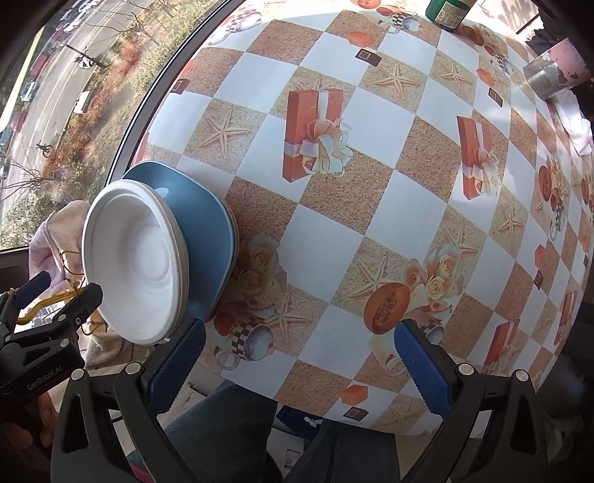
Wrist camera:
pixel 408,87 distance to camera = 16.9 centimeters
